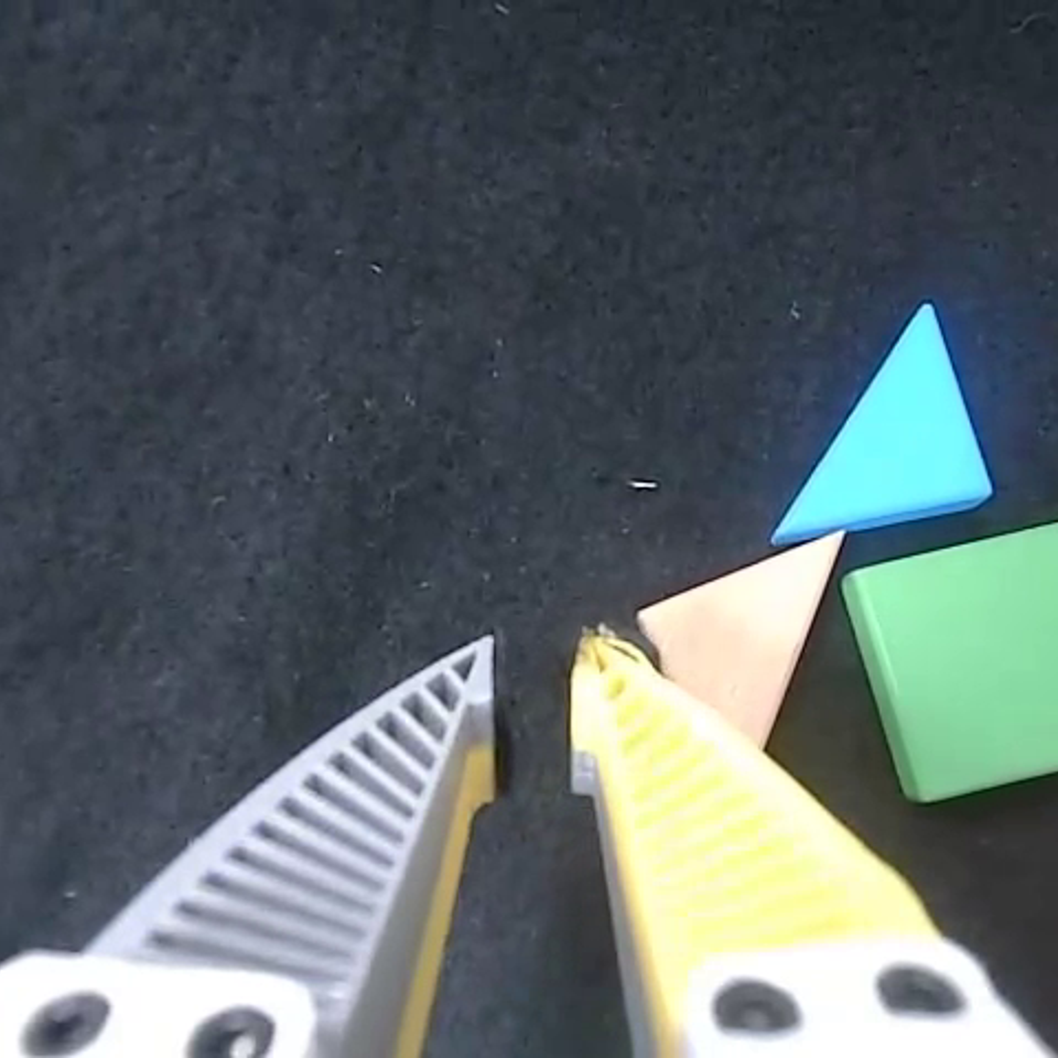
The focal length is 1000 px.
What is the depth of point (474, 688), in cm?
12.3
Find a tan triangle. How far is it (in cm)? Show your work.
Location: (739, 635)
Opposite edges: (680, 595), (804, 642)
Span in pixels = sqrt((804 - 680)**2 + (642 - 595)**2) = 133 px
Real span ~ 1.9 cm
Depth = focal length * real span / span in pixels = 1000 * 1.9 / 133 = 14.3 cm
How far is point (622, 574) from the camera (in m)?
0.157
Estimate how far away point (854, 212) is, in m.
0.171
